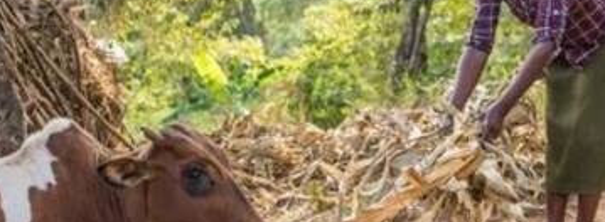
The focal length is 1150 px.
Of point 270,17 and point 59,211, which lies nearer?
point 59,211

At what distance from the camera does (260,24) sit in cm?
2480

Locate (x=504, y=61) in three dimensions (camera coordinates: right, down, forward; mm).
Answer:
(2234, -549, 12633)

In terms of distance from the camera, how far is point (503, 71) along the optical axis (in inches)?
469

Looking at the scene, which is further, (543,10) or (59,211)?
(543,10)

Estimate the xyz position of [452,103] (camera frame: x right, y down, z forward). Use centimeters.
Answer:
(58, -3, 439)

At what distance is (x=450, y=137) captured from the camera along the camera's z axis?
4.14 m

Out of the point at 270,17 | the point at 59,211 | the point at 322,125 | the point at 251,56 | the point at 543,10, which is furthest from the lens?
the point at 270,17

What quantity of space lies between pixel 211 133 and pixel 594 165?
213 inches

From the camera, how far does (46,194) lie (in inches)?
130

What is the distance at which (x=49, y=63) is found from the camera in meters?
6.05

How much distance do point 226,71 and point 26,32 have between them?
1087 centimetres

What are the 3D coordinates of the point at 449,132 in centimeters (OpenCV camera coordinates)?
(58, 8, 450)

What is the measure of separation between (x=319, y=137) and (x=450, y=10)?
504cm

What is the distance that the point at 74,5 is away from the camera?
24.0 ft

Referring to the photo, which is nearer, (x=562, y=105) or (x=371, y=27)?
(x=562, y=105)

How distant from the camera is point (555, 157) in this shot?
464cm

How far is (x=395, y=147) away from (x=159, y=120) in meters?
11.0

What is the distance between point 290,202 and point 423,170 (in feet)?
9.70

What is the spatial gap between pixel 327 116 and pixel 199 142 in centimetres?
854

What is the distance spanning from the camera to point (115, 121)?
7493mm

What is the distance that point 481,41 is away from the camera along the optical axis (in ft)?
14.7

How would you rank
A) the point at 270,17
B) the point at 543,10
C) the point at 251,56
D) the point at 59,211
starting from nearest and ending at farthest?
the point at 59,211, the point at 543,10, the point at 251,56, the point at 270,17
